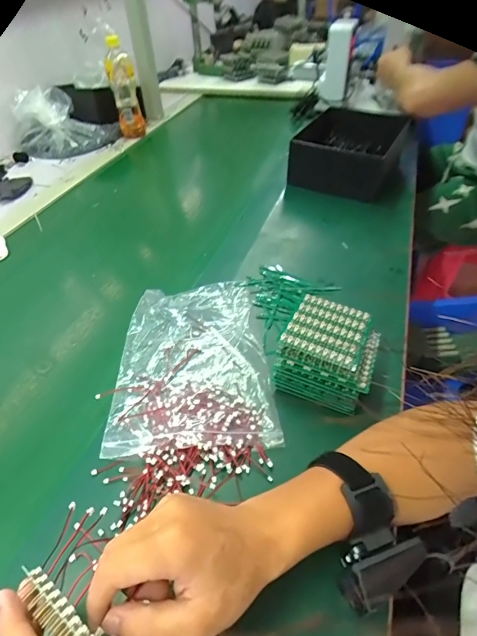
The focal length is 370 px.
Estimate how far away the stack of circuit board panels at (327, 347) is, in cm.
40.8
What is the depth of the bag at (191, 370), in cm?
44.5
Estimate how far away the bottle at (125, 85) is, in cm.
95.6
